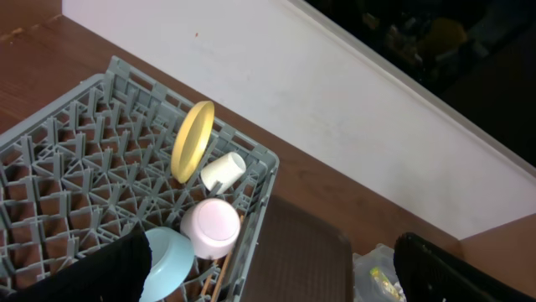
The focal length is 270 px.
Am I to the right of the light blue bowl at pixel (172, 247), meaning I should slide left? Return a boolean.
true
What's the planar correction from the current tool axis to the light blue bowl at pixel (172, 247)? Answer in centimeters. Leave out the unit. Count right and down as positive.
(-15.4, 25.2)
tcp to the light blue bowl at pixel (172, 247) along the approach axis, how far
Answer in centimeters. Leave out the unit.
24.6
